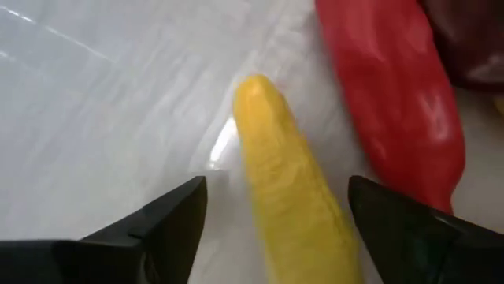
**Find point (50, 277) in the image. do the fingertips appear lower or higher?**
higher

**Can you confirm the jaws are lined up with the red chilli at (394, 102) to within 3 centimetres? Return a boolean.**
false

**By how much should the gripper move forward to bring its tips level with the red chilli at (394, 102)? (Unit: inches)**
about 0.6 inches

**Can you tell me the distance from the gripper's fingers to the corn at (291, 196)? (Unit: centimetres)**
about 1.0 centimetres

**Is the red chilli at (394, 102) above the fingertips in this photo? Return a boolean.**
true

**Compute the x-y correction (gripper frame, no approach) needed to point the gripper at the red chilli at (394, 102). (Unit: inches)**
2.0 inches right, 1.4 inches up

